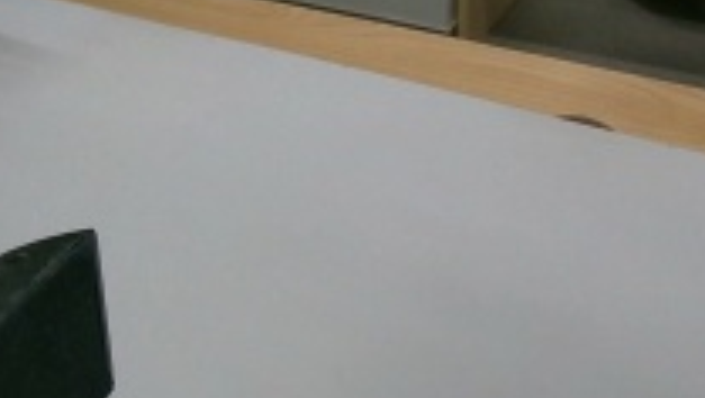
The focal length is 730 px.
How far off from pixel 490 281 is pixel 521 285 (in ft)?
0.042

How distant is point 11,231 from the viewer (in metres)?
0.365

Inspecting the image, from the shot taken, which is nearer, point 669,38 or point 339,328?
point 339,328

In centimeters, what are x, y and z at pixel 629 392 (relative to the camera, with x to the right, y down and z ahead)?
(10.3, 7.2, 26.8)

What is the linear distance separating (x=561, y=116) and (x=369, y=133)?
0.122 metres

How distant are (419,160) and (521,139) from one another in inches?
2.23

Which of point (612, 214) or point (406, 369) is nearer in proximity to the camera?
point (406, 369)

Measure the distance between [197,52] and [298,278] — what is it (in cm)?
22.8

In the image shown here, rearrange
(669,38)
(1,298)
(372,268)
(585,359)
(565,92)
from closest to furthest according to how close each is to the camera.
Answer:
(1,298)
(585,359)
(372,268)
(565,92)
(669,38)

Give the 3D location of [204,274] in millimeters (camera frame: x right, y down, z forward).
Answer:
(-67, 34, 331)

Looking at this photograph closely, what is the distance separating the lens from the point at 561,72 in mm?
477

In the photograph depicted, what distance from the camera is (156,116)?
1.427 ft

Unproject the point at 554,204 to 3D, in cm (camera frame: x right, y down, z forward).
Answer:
(9.7, 0.3, 35.0)

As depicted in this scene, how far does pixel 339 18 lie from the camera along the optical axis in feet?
1.829

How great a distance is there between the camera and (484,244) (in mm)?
332

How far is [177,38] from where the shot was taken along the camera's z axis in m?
0.508

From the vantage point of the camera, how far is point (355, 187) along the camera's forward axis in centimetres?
37.2

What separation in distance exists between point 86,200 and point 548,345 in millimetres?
240

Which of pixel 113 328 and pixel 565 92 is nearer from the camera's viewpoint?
pixel 113 328

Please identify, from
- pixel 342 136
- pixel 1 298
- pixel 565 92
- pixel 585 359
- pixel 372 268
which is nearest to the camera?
pixel 1 298

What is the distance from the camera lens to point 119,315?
316mm

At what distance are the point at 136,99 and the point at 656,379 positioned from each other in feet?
1.088

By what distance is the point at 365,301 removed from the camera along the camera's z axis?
1.021 feet
